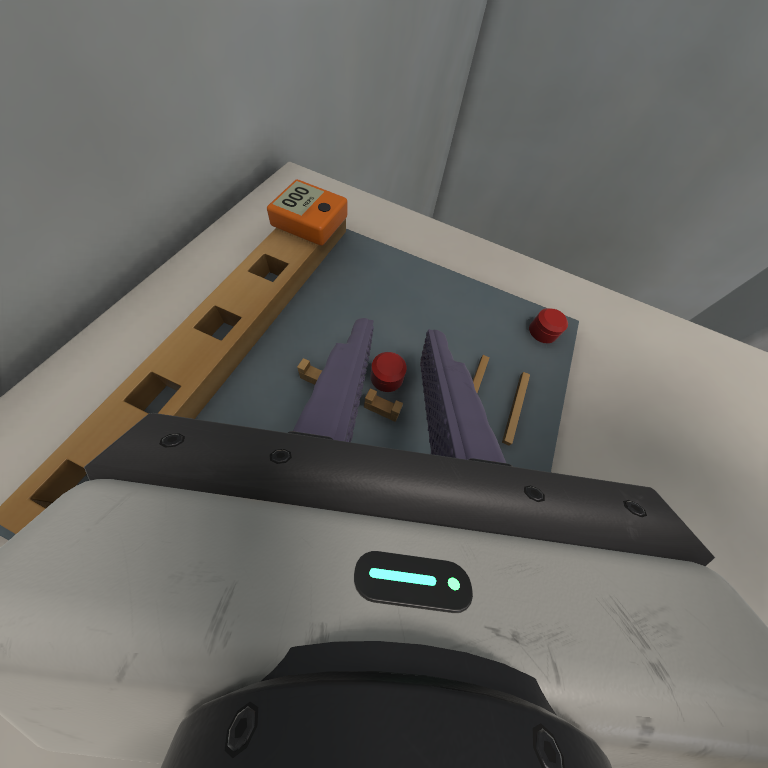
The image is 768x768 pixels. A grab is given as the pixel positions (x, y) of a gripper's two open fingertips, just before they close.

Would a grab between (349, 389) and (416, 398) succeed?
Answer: No

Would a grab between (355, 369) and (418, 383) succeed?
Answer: Yes

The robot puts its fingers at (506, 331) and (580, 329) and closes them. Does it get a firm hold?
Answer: Yes

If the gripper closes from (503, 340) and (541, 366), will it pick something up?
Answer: No

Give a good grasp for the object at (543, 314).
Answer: [[521, 314], [567, 346]]

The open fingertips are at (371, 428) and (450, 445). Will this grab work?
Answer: No

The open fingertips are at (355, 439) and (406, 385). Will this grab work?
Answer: No

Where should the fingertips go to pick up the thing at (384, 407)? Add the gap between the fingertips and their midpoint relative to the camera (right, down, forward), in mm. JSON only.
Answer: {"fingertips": [[348, 394], [417, 423]], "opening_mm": 51, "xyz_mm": [-1, 17, 219]}

